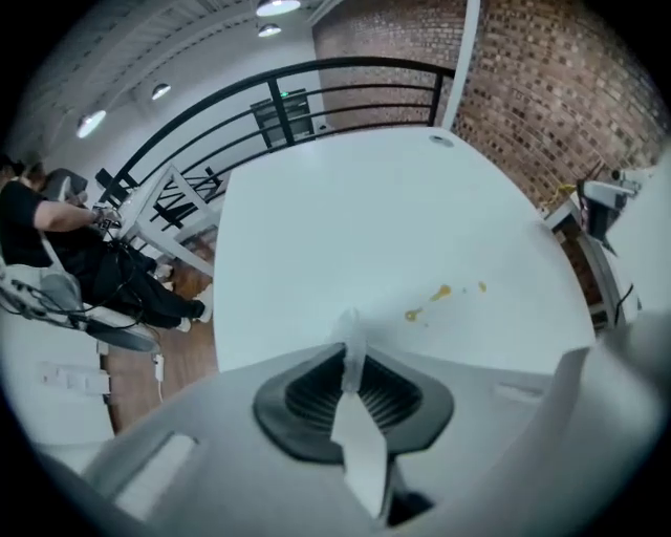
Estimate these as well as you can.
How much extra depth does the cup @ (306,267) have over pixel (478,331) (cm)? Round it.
No cup in view, so I can't say.

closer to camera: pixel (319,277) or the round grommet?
The nearer one is pixel (319,277).

